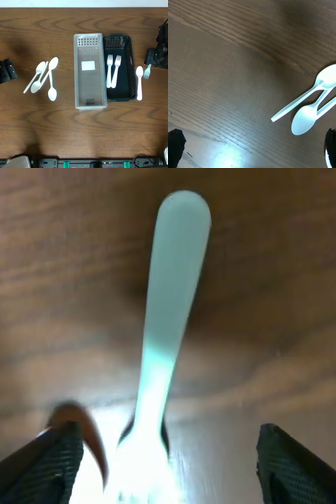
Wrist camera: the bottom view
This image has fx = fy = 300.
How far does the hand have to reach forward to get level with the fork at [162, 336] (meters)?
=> 0.052 m.
